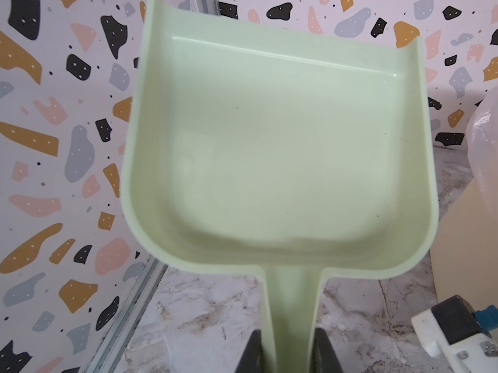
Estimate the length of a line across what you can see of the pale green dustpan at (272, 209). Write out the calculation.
Actual size ≈ 11.8 cm
Edge pixels: (122, 187), (435, 233)
Apparent size = √((435 − 122)² + (233 − 187)²) = 316 px
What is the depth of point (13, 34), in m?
0.231
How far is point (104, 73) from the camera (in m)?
0.321
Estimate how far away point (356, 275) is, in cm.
8.9
